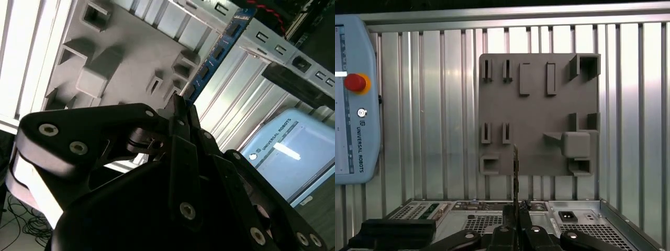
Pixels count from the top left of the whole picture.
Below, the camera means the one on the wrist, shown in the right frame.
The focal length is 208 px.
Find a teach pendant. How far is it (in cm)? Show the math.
Location: (353, 105)
Opposite edges: (357, 17), (357, 183)
Apparent size = 183 - 17 = 166 px
Actual size ≈ 28.6 cm
Depth = focal length × actual size / apparent size = 208 × 28.6 / 166 = 35.8 cm
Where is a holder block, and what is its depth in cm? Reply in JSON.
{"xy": [539, 119], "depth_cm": 36.7}
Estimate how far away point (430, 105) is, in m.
0.380
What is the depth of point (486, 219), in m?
0.299
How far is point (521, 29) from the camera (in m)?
0.371
